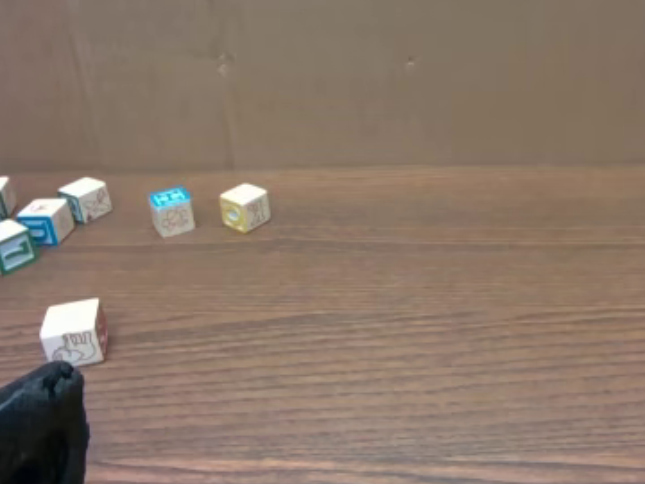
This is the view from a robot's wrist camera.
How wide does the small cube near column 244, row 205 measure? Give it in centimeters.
4.1 cm
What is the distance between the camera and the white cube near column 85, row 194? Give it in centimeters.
52.3 cm
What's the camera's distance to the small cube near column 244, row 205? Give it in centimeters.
50.1 cm
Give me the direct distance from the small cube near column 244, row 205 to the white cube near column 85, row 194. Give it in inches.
6.0 in
